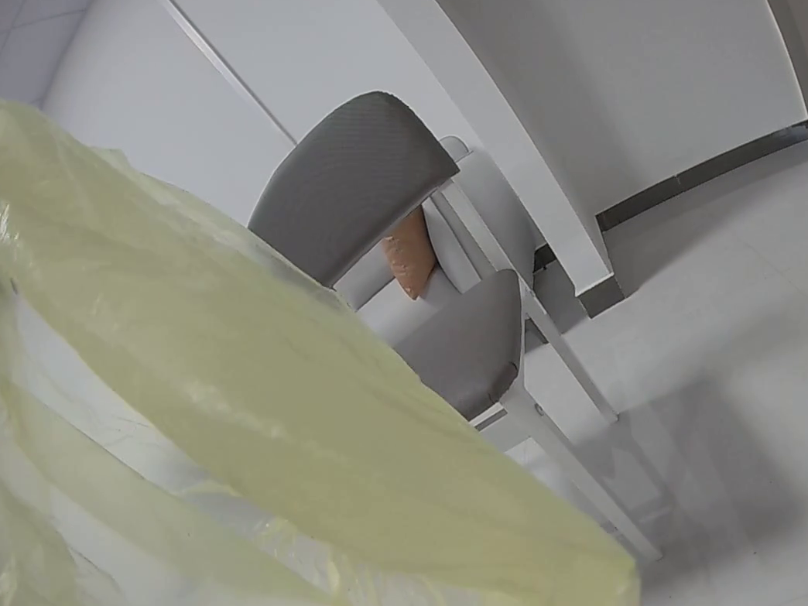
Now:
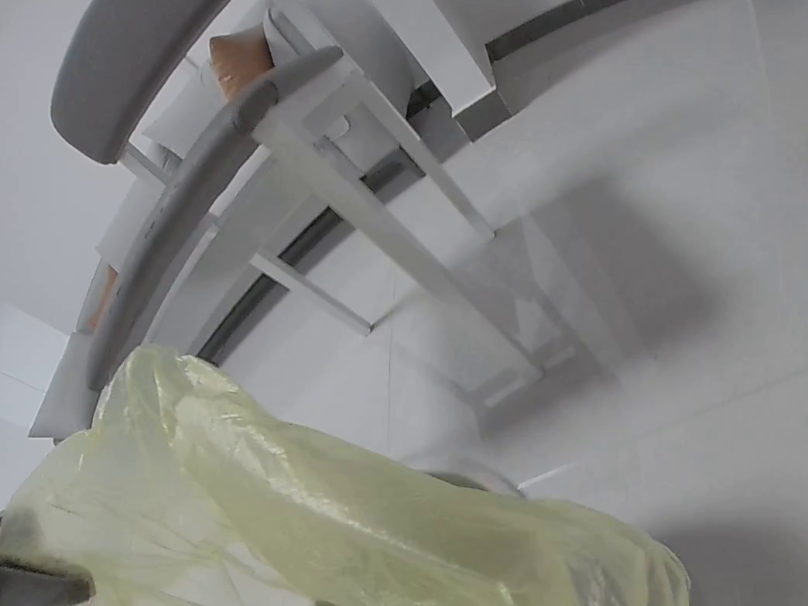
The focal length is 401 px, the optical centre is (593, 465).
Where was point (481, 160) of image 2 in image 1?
[601, 340]
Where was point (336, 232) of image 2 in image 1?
hidden
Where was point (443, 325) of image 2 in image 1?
[573, 494]
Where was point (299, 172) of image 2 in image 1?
[516, 423]
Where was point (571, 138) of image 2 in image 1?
[680, 332]
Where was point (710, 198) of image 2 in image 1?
[800, 409]
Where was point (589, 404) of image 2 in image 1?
[700, 586]
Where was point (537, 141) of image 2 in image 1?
[650, 329]
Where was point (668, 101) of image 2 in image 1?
[762, 301]
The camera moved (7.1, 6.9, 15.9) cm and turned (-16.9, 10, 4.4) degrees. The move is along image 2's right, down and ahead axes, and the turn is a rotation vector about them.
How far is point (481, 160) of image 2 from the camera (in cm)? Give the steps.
Same point in image 1: (601, 340)
Lens distortion: too large to triangulate
Depth by eye ≈ 84.1 cm
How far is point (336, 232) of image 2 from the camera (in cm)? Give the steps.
Same point in image 1: hidden, so can't triangulate
Depth by eye ≈ 109.7 cm
